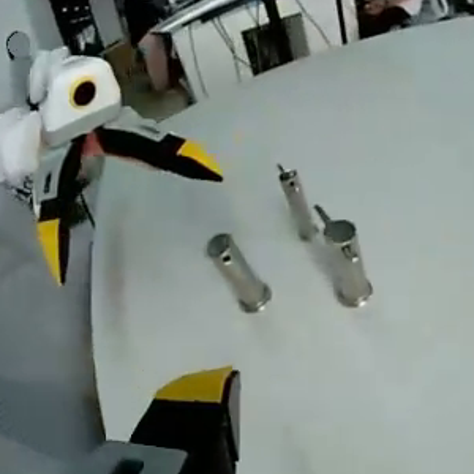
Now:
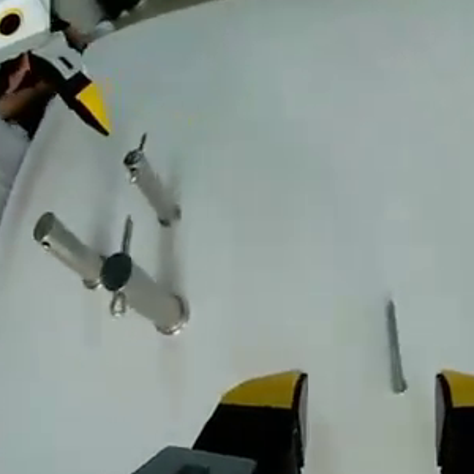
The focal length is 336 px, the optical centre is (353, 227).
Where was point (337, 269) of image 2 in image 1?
[456, 216]
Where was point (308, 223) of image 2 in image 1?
[419, 199]
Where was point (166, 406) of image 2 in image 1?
[388, 361]
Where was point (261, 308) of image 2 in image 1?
[423, 258]
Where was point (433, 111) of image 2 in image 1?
[449, 114]
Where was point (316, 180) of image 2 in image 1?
[405, 175]
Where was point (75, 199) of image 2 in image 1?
[188, 260]
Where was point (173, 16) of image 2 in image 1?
[182, 115]
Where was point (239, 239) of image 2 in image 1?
[376, 225]
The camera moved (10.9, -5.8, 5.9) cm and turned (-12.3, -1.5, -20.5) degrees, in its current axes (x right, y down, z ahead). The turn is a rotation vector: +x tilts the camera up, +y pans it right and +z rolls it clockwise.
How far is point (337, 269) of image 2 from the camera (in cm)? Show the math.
In image 1: (456, 216)
Lens distortion: small
Without the rotation = (456, 216) rotated by (12.3, 1.5, 20.5) degrees = (478, 183)
Parallax in x = 478 - 337 = 141 px
Pixels from centre = 478 - 353 = 125 px
Depth = (focal length · move right - pixels from centre · move ahead) / parallax = (336 · 10.9 - 125 · 5.9) / 141 = (3662.4 - 737.5) / 141 = 2924.9 / 141 = 20.7 cm
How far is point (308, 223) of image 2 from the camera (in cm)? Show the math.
In image 1: (419, 199)
Lens distortion: small
Without the rotation = (419, 199) rotated by (12.3, 1.5, 20.5) degrees = (449, 153)
Parallax in x = 449 - 308 = 141 px
Pixels from centre = 449 - 353 = 96 px
Depth = (focal length · move right - pixels from centre · move ahead) / parallax = (336 · 10.9 - 96 · 5.9) / 141 = (3662.4 - 566.4) / 141 = 3096 / 141 = 22.0 cm
